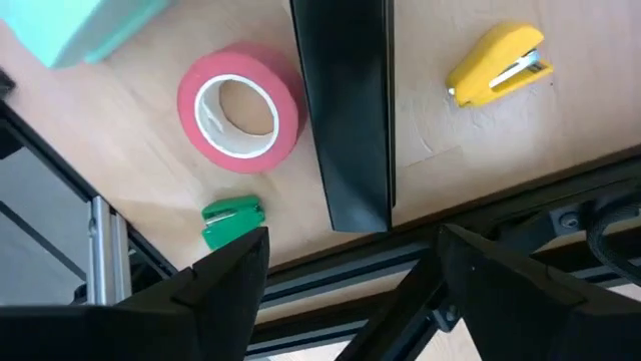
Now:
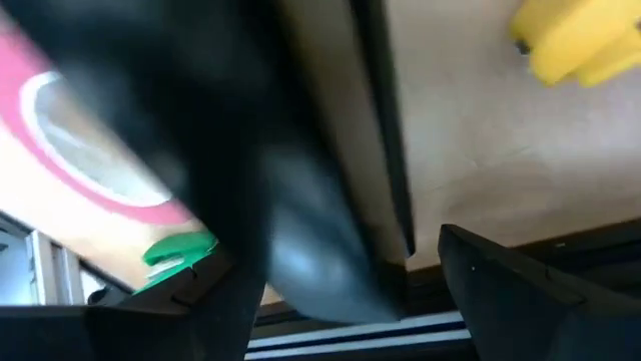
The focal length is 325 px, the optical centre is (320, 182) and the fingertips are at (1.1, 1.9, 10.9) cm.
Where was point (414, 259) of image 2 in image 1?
[395, 217]
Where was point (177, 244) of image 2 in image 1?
[230, 202]
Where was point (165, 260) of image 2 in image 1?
[220, 214]
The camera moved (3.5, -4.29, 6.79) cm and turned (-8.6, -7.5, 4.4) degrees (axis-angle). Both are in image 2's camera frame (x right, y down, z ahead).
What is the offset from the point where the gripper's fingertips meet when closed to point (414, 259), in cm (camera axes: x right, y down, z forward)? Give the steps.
In image 1: (395, 217)
Lens distortion: small
Without the rotation = (395, 217) rotated by (8.6, 7.5, -4.4) degrees = (442, 161)
Disparity in y = 161 − 259 = -98 px
Pixels from centre = 161 − 182 = -21 px
Depth = (focal length × move down − pixels from centre × move ahead) ÷ disparity = (325 × (-4.29) − (-21) × 6.79) ÷ (-98) = (-1394.25 − (-142.59)) ÷ (-98) = -1251.66 ÷ (-98) = 12.8 cm
Right of the camera = (x − centre x) × depth ÷ focal length = (414 − 320) × 12.8 ÷ 325 = 3.7 cm
Down from the camera = (y − centre y) × depth ÷ focal length = (259 − 182) × 12.8 ÷ 325 = 3.0 cm
Offset = (right, down, depth) − fingertips = (3.7, 3.0, 12.8) − (1.1, 1.9, 10.9) = (2.6, 1.1, 1.9) cm
Is that point where the fingertips would close? maybe
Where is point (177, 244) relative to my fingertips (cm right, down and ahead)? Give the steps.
In image 1: (230, 202)
Lens distortion: small
Without the rotation = (230, 202) rotated by (8.6, 7.5, -4.4) degrees = (274, 158)
Disparity in x = 274 − 177 = 97 px
Pixels from centre = 274 − 320 = -46 px
Depth = (focal length × move right − pixels from centre × move ahead) ÷ disparity = (325 × 3.5 − (-46) × 6.79) ÷ 97 = (1137.5 − (-312.34)) ÷ 97 = 1449.84 ÷ 97 = 14.9 cm
Right of the camera = (x − centre x) × depth ÷ focal length = (177 − 320) × 14.9 ÷ 325 = -6.6 cm
Down from the camera = (y − centre y) × depth ÷ focal length = (244 − 182) × 14.9 ÷ 325 = 2.8 cm
Offset = (right, down, depth) − fingertips = (-6.6, 2.8, 14.9) − (1.1, 1.9, 10.9) = (-7.7, 0.9, 4.0) cm
Is that point where the fingertips would close? no
